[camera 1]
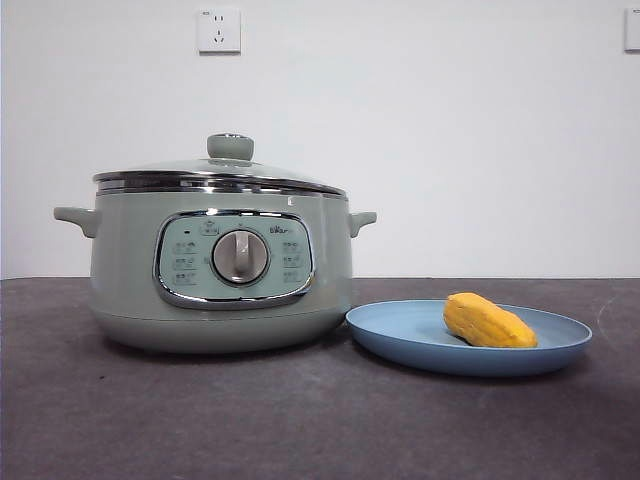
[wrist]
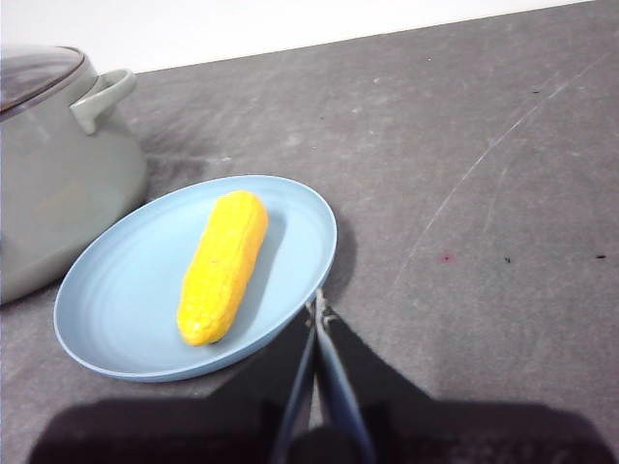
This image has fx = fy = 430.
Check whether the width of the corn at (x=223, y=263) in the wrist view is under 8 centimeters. Yes.
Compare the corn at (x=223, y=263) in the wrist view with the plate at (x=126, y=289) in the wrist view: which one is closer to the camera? The corn.
